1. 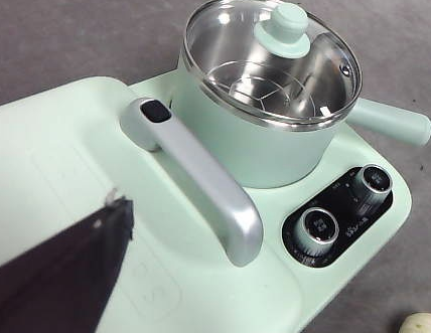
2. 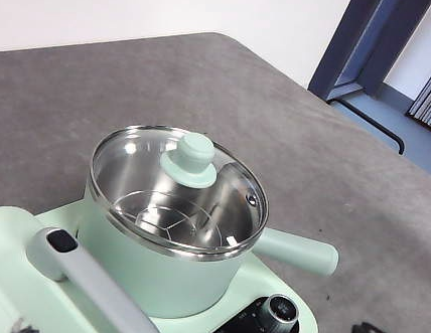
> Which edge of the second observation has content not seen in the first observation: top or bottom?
top
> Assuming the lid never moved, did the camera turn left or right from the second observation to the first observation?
left
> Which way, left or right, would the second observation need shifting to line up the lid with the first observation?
right
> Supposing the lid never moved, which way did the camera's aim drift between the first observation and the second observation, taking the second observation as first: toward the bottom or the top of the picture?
the bottom
